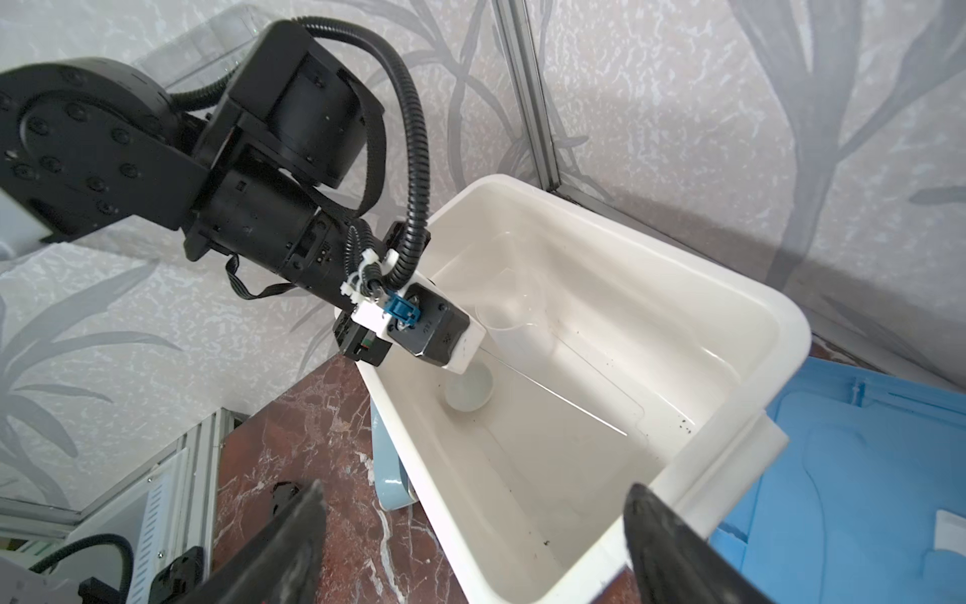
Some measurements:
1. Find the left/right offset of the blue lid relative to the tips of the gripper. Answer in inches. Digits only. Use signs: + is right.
10.5
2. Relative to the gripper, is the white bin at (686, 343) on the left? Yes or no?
No
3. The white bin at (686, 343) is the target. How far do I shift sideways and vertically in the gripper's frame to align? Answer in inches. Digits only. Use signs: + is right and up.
[7.0, -2.5]
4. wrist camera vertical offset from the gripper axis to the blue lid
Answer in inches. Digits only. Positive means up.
-6.7
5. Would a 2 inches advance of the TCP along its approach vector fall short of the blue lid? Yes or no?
Yes
